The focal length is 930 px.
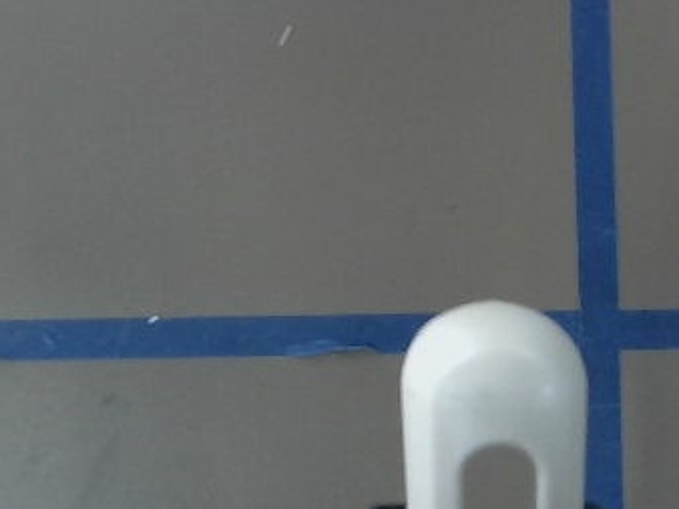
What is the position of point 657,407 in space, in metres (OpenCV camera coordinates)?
(0.078, 0.038, 0.225)

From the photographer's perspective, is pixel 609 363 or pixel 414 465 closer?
pixel 414 465

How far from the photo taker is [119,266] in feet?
0.77

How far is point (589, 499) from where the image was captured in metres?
0.22

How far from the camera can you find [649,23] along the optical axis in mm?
226

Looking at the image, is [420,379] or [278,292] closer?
[420,379]

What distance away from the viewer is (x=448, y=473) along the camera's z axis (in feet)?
0.47

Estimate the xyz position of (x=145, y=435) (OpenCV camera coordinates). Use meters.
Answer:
(-0.047, 0.044, 0.234)

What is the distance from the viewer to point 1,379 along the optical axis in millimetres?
237

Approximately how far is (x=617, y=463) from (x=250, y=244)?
0.10 metres

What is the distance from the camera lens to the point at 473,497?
19.8 cm

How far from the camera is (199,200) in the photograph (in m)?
0.23

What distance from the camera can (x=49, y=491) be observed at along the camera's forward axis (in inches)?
9.29

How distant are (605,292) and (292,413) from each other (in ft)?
0.27

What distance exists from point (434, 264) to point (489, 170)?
0.089 feet

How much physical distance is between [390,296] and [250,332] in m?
0.04

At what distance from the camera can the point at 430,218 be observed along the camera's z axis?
0.753ft

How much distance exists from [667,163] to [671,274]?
0.03 m

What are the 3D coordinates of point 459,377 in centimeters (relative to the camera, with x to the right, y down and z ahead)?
(1.9, 1.9, 14.7)

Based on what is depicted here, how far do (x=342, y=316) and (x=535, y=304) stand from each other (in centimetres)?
4.8

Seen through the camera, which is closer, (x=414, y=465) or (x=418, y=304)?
(x=414, y=465)
